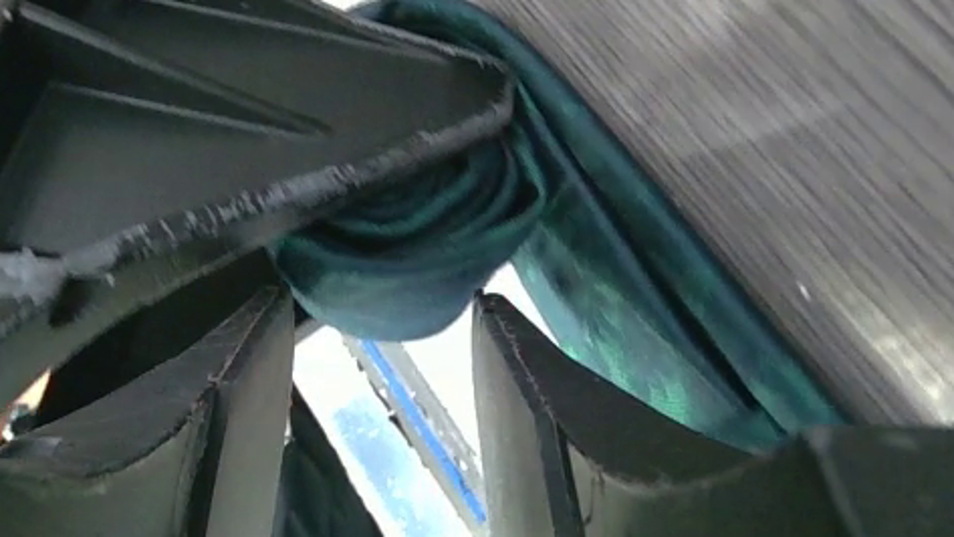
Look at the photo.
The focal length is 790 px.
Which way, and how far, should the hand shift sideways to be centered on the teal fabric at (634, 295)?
right: 44 millimeters

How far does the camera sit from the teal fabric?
134 millimeters

